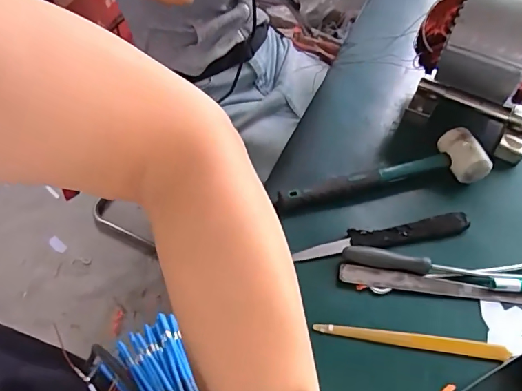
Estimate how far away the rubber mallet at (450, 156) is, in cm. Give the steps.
Endpoints: (278, 213), (478, 140)
Actual size ≈ 29.1 cm
Apparent size = √((478 − 278)² + (213 − 140)²) = 213 px
Focal length ≈ 440 px
Distance from the camera = focal length × actual size / apparent size = 440 × 29.1 / 213 = 60.1 cm
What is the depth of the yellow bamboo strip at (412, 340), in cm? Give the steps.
Endpoints: (313, 325), (512, 354)
Actual size ≈ 22.5 cm
Apparent size = √((512 − 313)² + (354 − 325)²) = 201 px
Distance from the camera = focal length × actual size / apparent size = 440 × 22.5 / 201 = 49.3 cm
